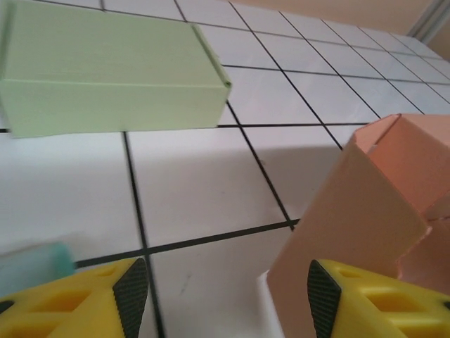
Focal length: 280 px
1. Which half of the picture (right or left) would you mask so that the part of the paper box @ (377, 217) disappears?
Right.
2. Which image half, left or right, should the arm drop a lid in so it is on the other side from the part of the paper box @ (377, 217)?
Left.
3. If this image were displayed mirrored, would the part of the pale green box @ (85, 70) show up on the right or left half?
Right.
